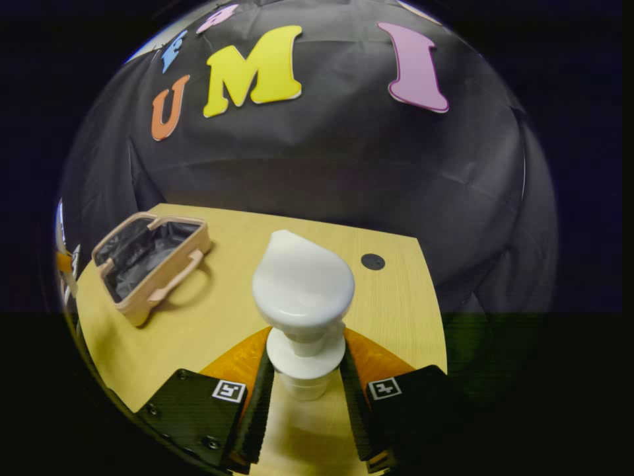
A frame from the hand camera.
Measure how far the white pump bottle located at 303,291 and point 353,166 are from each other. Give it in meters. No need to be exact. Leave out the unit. 0.55
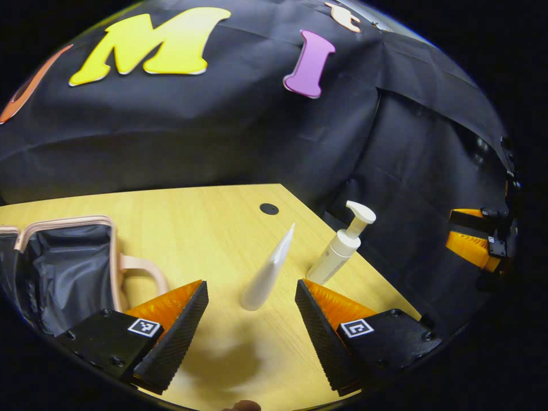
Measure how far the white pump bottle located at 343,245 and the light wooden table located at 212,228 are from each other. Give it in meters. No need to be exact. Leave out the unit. 0.26
